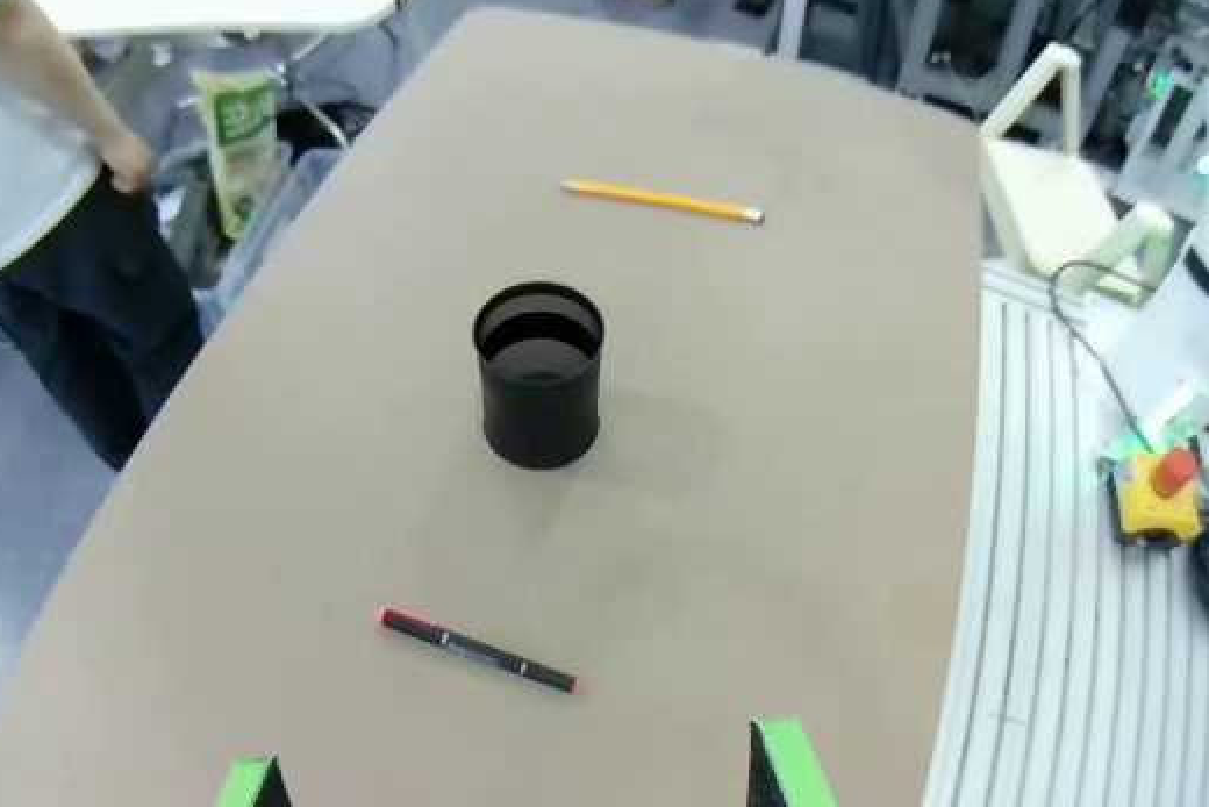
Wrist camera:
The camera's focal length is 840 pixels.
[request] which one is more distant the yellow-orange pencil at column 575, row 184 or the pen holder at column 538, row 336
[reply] The yellow-orange pencil
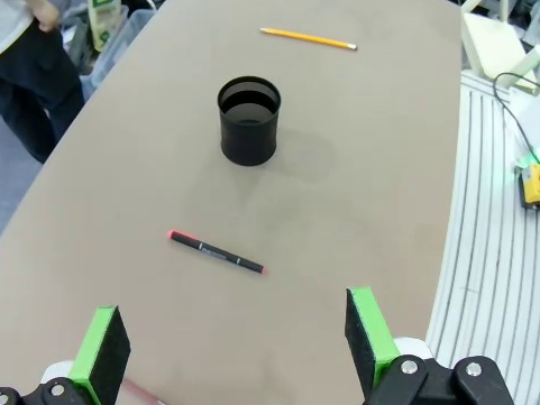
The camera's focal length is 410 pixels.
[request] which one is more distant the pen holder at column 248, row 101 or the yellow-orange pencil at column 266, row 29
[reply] The yellow-orange pencil
